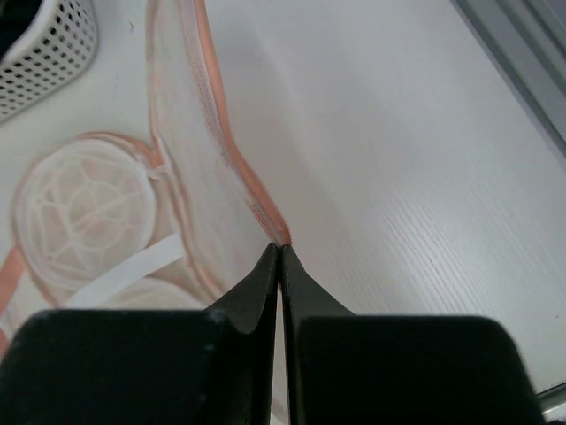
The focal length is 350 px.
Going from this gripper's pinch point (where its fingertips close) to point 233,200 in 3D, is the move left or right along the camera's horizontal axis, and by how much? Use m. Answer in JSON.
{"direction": "left", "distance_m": 0.047}

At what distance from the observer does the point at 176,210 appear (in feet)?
1.129

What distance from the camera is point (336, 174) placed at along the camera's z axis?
1.061 feet

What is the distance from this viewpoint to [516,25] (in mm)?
312

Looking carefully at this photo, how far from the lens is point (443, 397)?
0.094 ft

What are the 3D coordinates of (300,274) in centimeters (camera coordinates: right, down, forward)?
(0.5, 2.0, 10.9)

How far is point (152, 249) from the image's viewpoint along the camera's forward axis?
343 millimetres

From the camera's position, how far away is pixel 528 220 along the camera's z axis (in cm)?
29.1

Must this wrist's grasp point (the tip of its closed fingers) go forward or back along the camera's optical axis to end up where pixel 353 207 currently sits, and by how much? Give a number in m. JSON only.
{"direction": "forward", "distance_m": 0.168}

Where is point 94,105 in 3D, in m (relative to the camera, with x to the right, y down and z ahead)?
(-0.211, -0.118, 0.381)

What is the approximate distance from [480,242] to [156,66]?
1.183ft

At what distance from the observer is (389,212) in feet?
1.022

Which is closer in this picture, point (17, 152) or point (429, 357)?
point (429, 357)

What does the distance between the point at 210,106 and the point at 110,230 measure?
0.163 metres

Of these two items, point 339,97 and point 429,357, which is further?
point 339,97

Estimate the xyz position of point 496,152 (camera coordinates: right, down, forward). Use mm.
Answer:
(186, -52, 301)

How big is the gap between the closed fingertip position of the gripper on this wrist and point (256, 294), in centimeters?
5.8

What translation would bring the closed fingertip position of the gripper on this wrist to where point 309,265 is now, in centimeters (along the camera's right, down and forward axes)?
(2.6, 3.1, 17.0)

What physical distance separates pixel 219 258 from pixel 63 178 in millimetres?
200

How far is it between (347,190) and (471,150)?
0.377 ft

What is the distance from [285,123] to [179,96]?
0.386 feet

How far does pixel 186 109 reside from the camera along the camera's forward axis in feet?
1.168

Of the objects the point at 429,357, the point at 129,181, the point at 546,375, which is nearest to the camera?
the point at 429,357

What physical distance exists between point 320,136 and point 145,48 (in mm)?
221

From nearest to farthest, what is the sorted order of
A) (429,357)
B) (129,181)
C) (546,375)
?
1. (429,357)
2. (546,375)
3. (129,181)

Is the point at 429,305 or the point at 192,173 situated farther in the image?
the point at 192,173

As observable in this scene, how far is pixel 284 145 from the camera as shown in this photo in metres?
0.335
